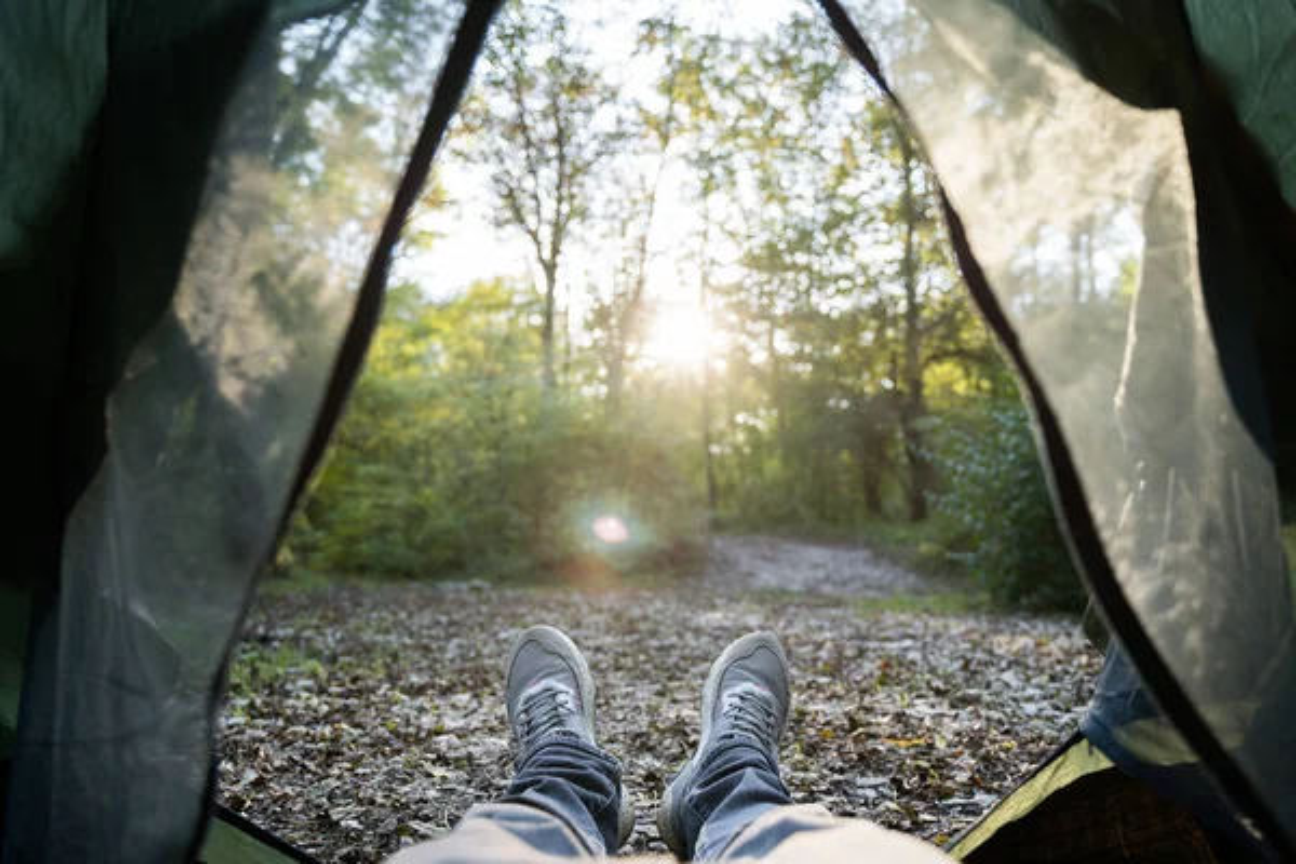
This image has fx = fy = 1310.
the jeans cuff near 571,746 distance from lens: 1.469 meters
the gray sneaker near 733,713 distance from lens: 1.606 meters
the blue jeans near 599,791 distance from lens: 1.404 meters
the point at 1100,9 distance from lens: 1.196 meters
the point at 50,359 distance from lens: 1.197 meters
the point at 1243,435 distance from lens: 1.149 meters
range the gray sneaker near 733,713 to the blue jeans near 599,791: 0.259 meters
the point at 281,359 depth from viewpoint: 1.100 meters
